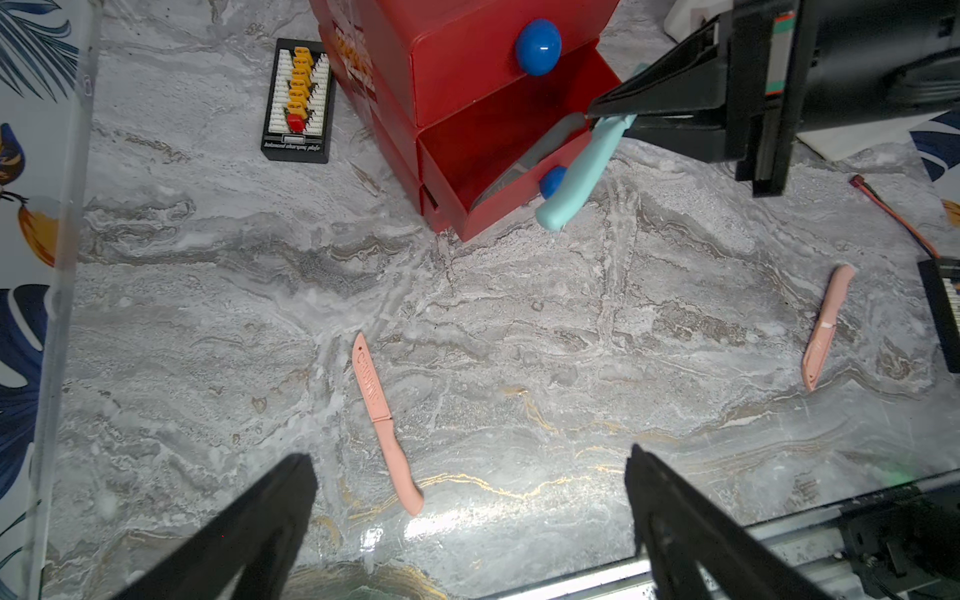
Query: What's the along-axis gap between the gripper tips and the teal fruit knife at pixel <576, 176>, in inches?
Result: 5.3 inches.
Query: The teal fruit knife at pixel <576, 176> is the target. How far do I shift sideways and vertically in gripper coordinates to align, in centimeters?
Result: Right 6.0 centimeters / up 5.3 centimeters.
